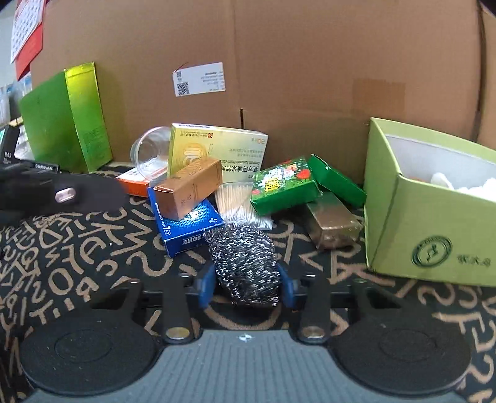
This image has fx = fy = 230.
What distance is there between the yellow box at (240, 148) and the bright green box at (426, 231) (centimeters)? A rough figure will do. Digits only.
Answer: 22
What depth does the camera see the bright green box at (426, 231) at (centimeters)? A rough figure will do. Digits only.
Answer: 13
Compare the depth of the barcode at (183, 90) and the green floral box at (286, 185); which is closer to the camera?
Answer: green floral box
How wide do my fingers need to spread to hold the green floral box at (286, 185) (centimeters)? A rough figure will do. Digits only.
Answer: 6
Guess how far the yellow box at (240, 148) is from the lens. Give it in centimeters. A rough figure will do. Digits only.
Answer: 27
